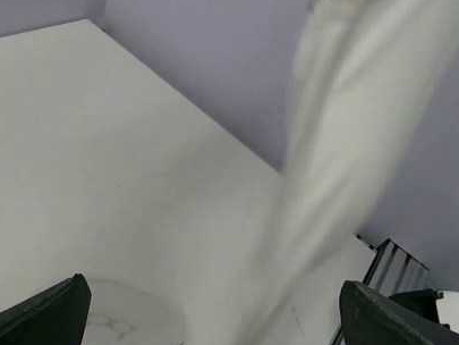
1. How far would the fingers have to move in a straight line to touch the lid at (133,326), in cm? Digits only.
35.4
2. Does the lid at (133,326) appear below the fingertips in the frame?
yes
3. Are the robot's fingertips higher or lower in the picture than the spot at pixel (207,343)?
higher
